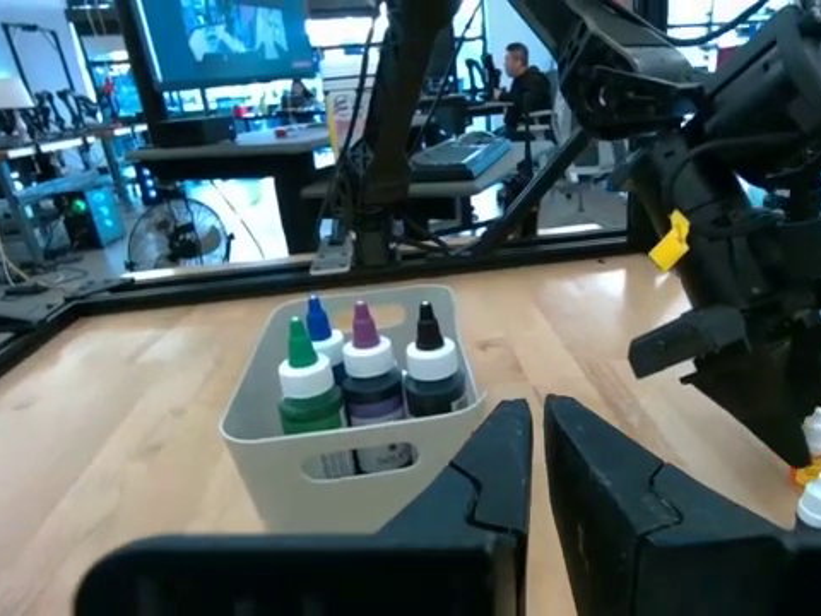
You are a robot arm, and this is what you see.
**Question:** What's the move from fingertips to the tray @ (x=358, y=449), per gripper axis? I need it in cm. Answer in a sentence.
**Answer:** Go 7.0 cm to the left, 9.9 cm down and 13.5 cm forward.

